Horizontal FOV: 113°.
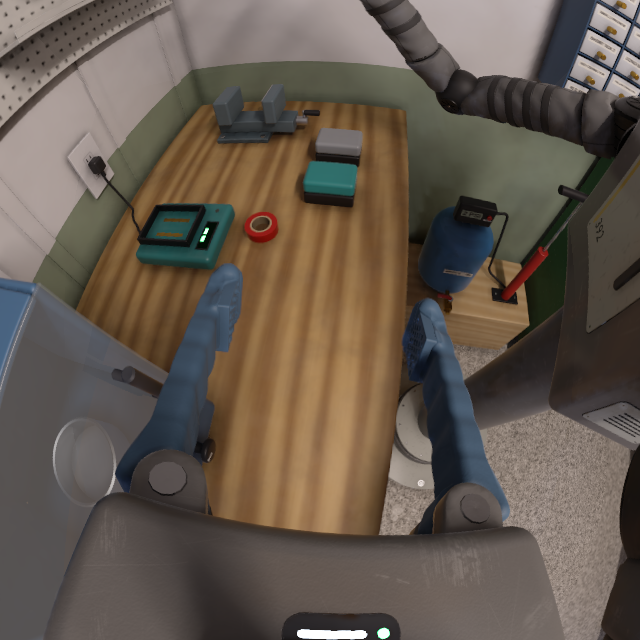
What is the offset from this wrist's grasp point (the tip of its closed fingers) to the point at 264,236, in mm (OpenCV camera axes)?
(-103, -144, 390)

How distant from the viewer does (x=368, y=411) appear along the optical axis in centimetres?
45.2

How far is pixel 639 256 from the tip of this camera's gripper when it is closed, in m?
0.294

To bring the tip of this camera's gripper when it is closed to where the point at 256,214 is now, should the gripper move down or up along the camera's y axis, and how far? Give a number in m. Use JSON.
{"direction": "up", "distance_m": 0.194}

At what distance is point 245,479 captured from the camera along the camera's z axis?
0.415 metres

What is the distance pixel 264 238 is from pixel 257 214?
58mm

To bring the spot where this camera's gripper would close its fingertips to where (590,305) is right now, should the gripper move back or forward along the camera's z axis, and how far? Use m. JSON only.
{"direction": "forward", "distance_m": 0.089}

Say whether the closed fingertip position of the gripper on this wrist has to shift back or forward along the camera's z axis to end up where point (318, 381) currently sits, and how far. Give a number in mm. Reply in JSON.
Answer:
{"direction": "forward", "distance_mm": 296}

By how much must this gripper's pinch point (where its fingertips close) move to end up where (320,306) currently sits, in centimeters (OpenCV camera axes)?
(-0.3, -1.5, 34.7)

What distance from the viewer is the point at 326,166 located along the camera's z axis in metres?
0.582

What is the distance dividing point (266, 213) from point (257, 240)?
0.059 m

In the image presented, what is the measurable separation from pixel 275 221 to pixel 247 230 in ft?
0.178

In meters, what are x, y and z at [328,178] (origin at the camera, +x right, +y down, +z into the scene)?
(0.016, -0.263, 0.567)

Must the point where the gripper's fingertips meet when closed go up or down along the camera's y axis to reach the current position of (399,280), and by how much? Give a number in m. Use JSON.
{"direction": "up", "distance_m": 0.061}

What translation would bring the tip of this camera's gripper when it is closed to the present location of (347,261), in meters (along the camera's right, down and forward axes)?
(0.044, -0.095, 0.382)

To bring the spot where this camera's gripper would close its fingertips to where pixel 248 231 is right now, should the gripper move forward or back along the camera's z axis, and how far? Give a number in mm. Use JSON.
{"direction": "forward", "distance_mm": 394}

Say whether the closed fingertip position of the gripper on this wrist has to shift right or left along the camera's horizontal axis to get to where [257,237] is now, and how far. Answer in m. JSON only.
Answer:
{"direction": "left", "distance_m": 0.116}

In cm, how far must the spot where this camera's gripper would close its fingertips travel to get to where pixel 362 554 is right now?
13.8

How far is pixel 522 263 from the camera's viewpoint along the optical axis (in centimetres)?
132.7

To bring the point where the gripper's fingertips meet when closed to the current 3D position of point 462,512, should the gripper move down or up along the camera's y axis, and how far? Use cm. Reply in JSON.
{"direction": "down", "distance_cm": 5.5}
